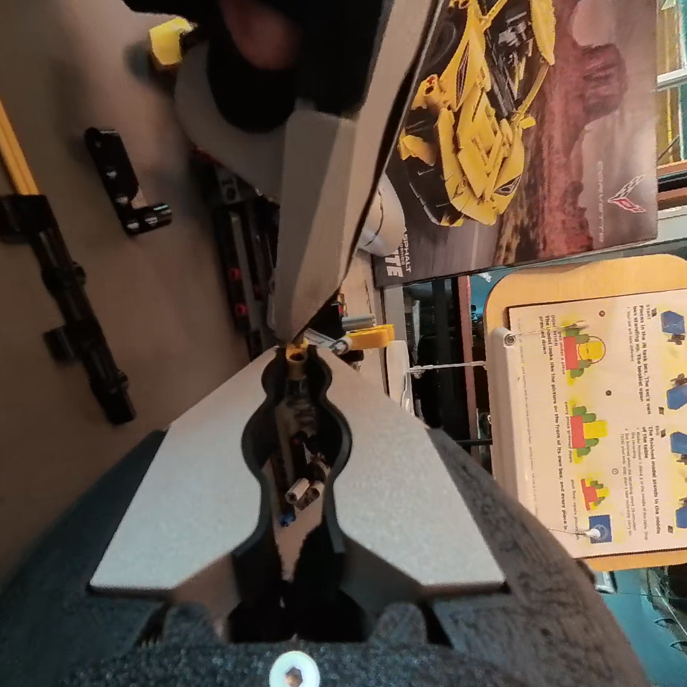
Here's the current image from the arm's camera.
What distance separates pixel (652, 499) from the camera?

0.477 m

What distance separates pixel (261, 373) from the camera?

0.114 m

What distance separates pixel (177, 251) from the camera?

0.162 m

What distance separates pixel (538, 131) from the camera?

0.442 m

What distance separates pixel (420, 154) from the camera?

0.469 m

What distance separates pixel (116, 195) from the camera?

0.131 m

